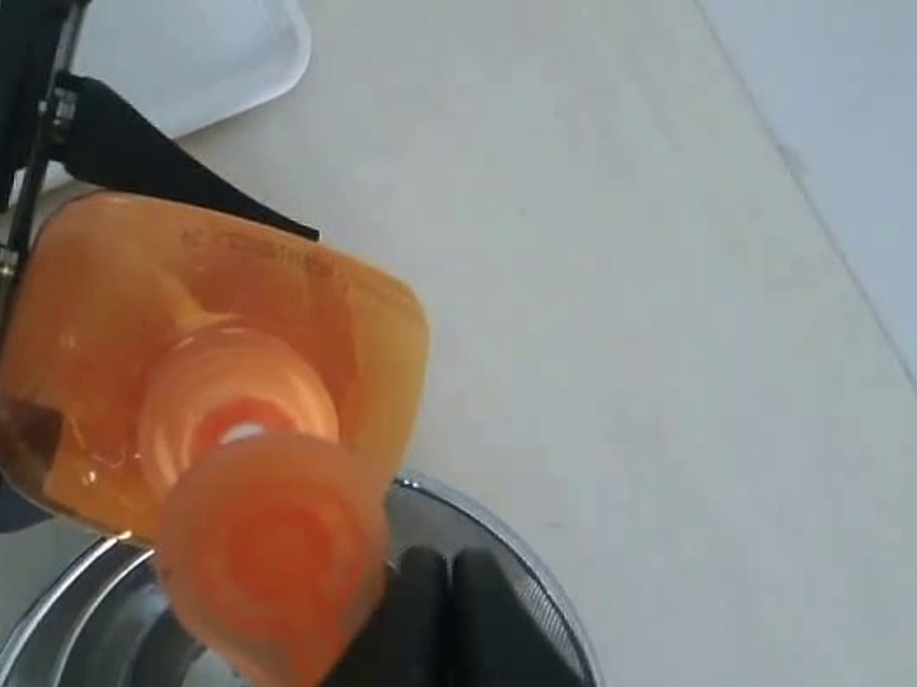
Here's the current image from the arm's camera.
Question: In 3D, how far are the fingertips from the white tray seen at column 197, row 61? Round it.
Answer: about 34 cm

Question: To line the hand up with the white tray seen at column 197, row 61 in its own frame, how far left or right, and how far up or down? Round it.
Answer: left 11 cm, up 7 cm

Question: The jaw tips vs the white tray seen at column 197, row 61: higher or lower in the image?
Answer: lower

